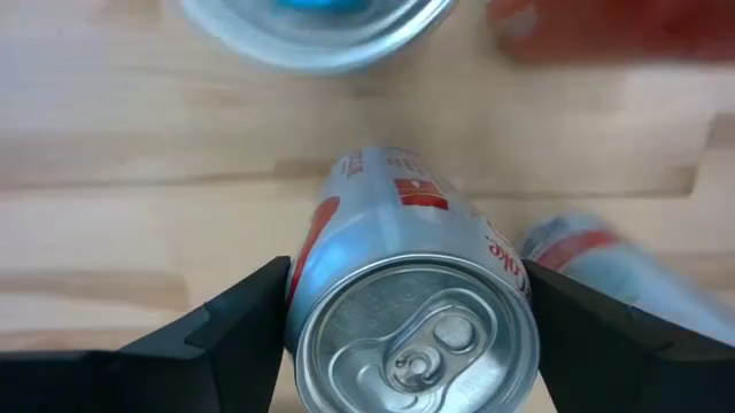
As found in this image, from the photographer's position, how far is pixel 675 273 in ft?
0.682

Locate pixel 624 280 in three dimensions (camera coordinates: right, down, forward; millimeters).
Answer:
(92, 26, 134)

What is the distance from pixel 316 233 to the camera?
0.092 m

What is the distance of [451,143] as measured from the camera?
0.190 meters

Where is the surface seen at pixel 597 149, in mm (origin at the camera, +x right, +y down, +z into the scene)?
(115, -31, 187)

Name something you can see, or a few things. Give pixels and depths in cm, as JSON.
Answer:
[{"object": "silver cola can", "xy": [415, 333], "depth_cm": 7.5}]

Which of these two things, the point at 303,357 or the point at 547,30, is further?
the point at 547,30

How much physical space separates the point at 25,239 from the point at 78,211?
0.043 meters

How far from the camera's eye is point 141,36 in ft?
0.588

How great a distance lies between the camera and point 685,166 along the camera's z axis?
0.188 meters

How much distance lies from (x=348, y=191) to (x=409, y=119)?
0.094 metres

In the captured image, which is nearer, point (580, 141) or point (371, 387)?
point (371, 387)

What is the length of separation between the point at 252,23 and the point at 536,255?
178 mm

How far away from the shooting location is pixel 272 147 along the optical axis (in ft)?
0.639

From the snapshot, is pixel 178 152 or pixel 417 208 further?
pixel 178 152

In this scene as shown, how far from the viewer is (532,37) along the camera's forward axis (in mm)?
170

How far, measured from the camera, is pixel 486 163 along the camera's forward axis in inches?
7.56

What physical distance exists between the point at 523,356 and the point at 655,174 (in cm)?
16.6
